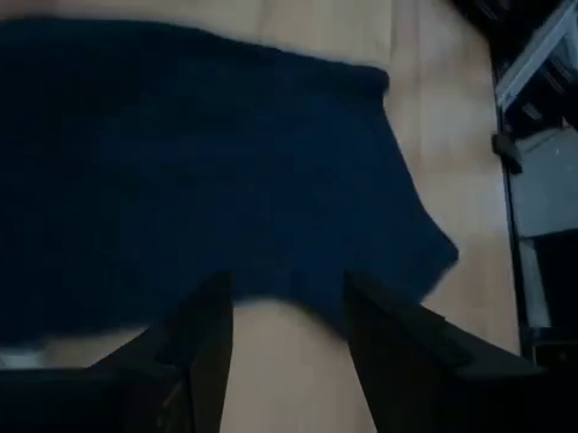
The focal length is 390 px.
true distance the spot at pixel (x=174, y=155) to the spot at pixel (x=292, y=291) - 104 mm.
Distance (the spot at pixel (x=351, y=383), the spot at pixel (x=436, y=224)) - 167 mm.
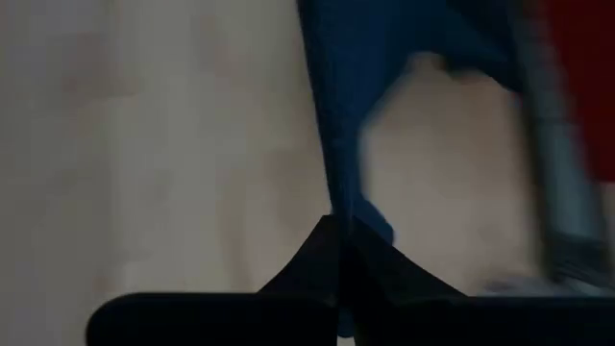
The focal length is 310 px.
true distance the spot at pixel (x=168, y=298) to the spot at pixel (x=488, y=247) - 460 mm.
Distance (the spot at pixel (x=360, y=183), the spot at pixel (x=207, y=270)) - 212 mm.
